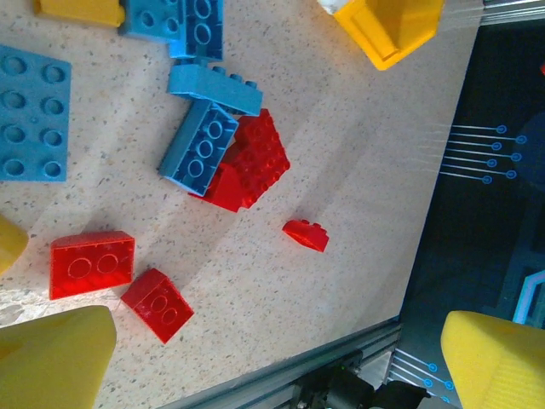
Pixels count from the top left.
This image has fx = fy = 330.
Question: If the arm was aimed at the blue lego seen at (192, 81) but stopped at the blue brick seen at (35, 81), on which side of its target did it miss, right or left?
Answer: Left

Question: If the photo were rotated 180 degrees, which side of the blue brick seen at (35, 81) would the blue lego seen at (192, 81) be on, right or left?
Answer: Left

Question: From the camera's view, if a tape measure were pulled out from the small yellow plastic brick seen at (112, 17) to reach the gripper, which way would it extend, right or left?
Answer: Right

